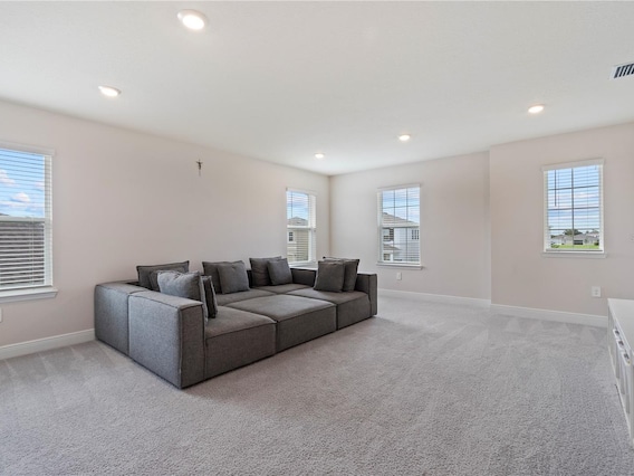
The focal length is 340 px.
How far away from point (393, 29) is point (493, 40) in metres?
0.70

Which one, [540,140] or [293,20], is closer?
[293,20]

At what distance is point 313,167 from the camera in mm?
6176

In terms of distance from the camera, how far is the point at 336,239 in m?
7.01

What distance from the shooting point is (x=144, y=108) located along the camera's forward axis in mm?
3346

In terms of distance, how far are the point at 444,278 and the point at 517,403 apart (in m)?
3.43

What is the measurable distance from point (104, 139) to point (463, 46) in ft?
12.2

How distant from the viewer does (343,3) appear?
73.6 inches

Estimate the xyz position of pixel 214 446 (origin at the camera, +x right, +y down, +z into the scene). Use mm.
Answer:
(-561, 1142, 1833)

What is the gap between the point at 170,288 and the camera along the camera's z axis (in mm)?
3015

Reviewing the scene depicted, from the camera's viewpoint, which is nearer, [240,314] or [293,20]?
[293,20]

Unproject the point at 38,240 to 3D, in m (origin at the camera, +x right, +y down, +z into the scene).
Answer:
(-2.79, 0.03, 3.32)

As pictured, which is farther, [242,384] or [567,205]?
[567,205]

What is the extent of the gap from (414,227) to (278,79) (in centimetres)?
397

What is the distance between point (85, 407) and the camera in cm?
223

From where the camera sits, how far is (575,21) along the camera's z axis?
2046 mm

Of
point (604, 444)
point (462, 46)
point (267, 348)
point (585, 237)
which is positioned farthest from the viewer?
point (585, 237)

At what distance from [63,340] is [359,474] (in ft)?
11.0

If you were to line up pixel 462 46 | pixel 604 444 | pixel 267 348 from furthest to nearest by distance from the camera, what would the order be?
pixel 267 348 > pixel 462 46 > pixel 604 444

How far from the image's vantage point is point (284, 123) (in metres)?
3.82

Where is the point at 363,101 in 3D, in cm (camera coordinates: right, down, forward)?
(44, -131, 322)

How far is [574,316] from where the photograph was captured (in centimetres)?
428

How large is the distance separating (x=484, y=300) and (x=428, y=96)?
11.3 feet
